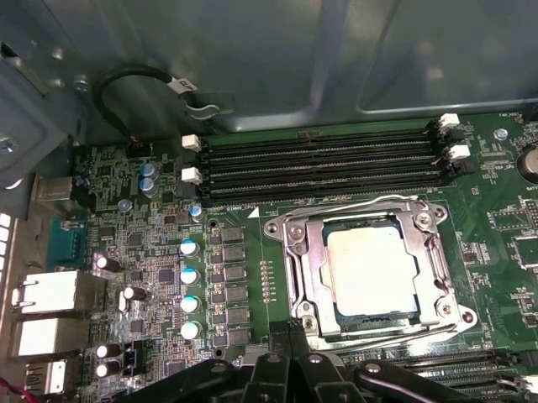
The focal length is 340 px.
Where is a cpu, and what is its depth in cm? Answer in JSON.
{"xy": [372, 270], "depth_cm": 16.8}
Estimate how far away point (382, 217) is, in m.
0.182
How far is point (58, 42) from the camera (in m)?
0.131
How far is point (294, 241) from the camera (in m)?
0.176
